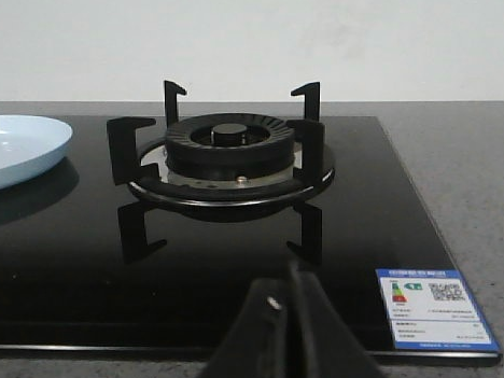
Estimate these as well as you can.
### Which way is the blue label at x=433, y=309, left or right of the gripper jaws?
right

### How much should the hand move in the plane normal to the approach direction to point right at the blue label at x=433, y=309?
right: 2.9 inches, down: 3.3 inches

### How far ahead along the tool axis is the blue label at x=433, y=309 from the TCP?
4.9 inches

